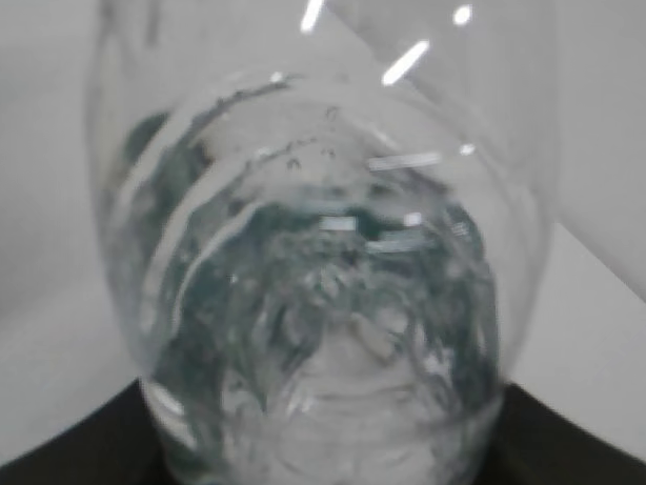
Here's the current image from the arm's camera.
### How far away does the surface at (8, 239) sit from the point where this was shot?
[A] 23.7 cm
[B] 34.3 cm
A

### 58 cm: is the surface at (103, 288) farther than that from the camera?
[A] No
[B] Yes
A

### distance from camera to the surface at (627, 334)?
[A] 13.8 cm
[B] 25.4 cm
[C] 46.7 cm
C

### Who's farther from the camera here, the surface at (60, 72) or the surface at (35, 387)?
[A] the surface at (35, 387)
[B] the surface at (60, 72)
B

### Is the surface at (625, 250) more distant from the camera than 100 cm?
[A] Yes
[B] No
B

